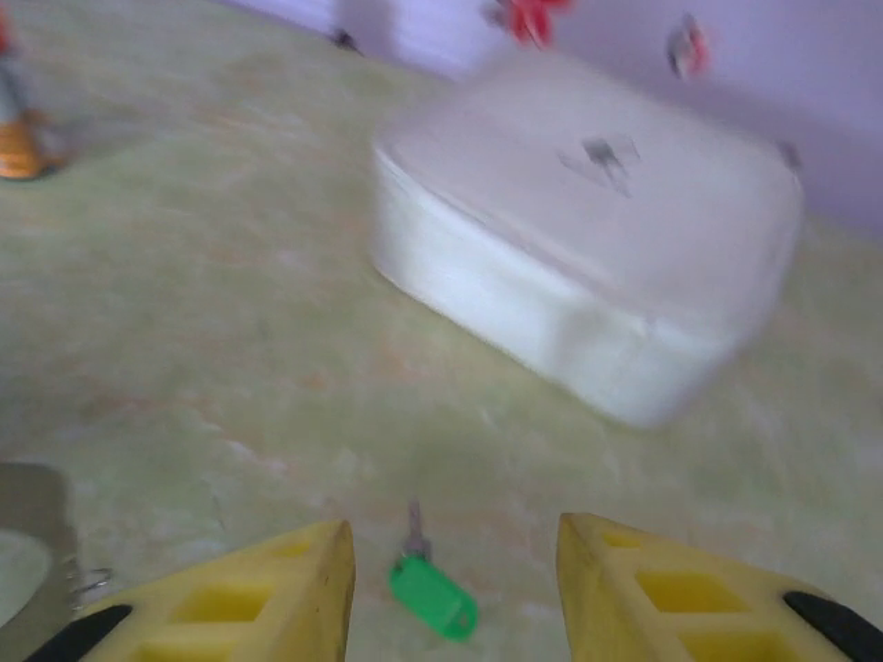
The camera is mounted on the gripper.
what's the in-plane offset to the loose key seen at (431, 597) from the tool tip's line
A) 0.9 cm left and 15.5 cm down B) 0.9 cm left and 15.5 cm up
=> A) 0.9 cm left and 15.5 cm down
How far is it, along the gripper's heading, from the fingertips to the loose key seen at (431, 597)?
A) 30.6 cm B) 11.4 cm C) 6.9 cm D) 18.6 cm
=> B) 11.4 cm
